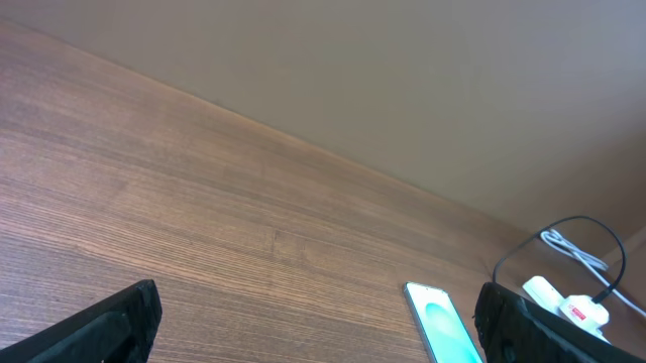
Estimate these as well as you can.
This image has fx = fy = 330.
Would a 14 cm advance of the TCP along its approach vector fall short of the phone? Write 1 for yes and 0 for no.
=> 1
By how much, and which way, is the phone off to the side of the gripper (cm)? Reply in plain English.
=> About 13.5 cm to the right.
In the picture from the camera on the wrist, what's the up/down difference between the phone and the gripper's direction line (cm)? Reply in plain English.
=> Should be 24.2 cm down.
